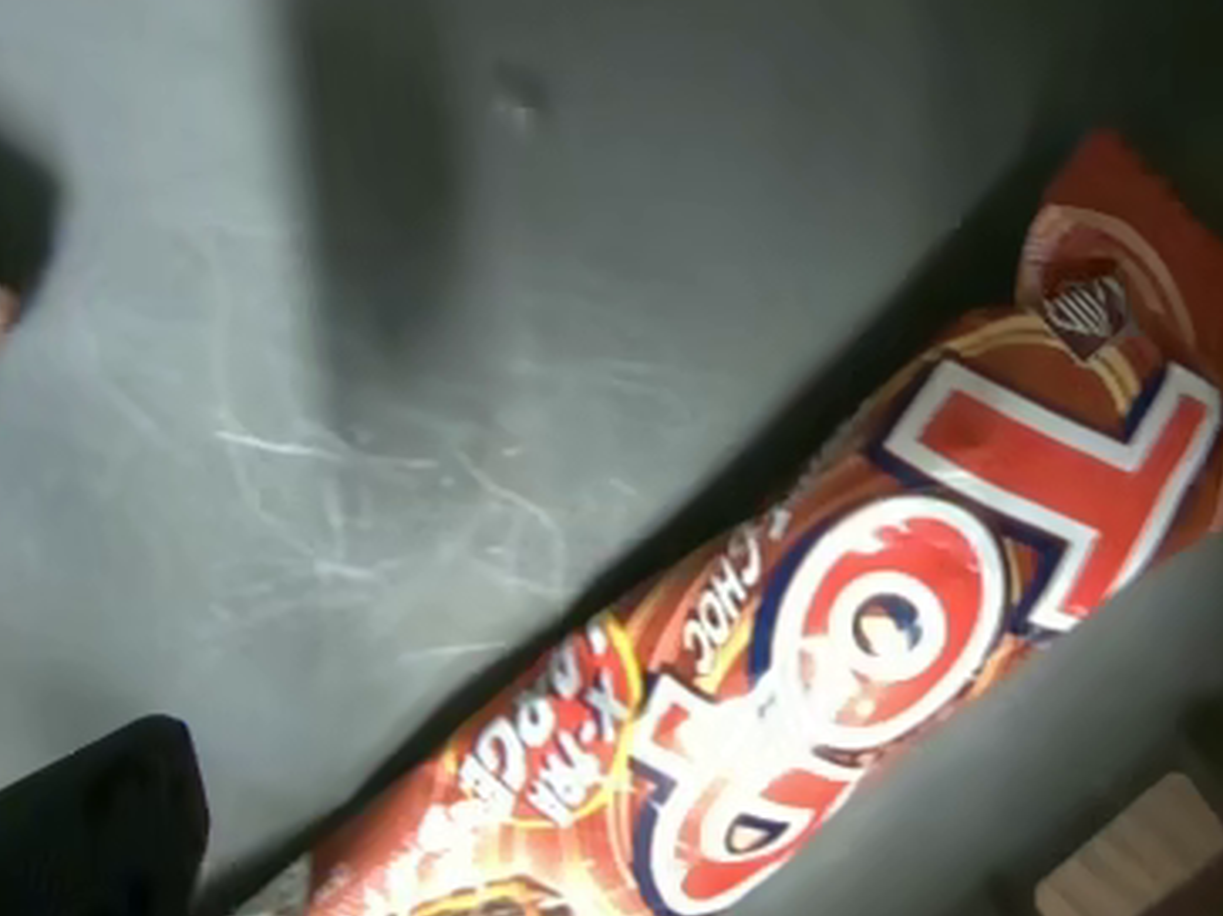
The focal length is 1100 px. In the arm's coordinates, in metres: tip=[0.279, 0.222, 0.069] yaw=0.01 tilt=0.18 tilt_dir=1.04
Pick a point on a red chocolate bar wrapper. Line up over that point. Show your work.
Red chocolate bar wrapper: at (1120, 409)
Where the gripper would land: (692, 570)
Offset right in the picture ≈ 0.046 m
Offset up in the picture ≈ 0.023 m
Picture right, in the arm's axes = (cos(yaw), sin(yaw)) = (cos(0.01), sin(0.01)) = (1.000, 0.010)
Picture up, in the arm's axes = (-sin(yaw), cos(yaw)) = (-0.010, 1.000)
Move = offset right × picture right + offset up × picture up = 0.046 × (1.000, 0.010) + 0.023 × (-0.010, 1.000) = (0.046, 0.023) m
Target = tip + move = (0.279, 0.222) + (0.046, 0.023) = (0.325, 0.245) m
Distance to move = √(0.046² + 0.023²) = 0.051 m
Lined up to begin with (within 0.02 m)? 0.051 ≥ 0.02, so no
